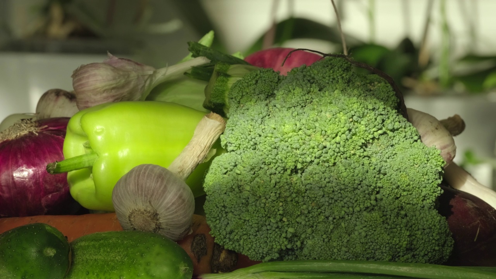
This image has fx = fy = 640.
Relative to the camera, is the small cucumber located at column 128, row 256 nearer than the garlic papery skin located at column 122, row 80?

Yes.

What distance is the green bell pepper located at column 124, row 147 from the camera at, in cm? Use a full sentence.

The distance between the lens and the green bell pepper located at column 124, row 147 is 41.9 cm.

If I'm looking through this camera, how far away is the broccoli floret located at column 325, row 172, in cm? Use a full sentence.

Measured from the camera, the broccoli floret located at column 325, row 172 is 38.3 cm away.

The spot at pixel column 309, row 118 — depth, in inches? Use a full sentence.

Measured from the camera, the spot at pixel column 309, row 118 is 15.2 in away.

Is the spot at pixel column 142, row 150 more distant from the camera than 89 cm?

No.

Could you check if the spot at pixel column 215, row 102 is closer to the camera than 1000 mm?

Yes.

